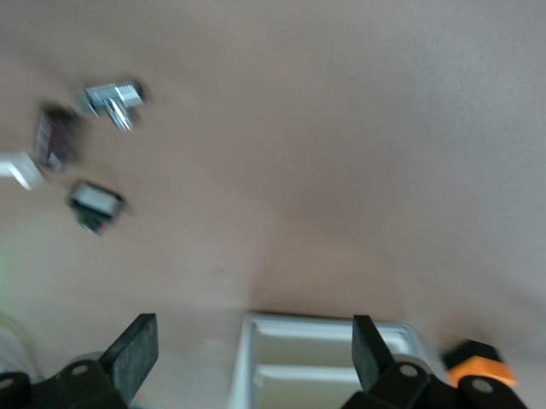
Q: in the gripper's own frame, how should the end effector translate to align with the dark block near (55, 137), in centimeters? Round it. Count right and up as positive.
-20, 12
Q: in the gripper's own frame, how should the end effector translate to align with the metal fitting near (113, 97), in centimeters? Round it. Use signs: + is right and up.
-14, 15
Report the distance the metal fitting near (113, 97) lies ahead of the fingertips along the gripper's heading. Use centimeters. Round it.
15
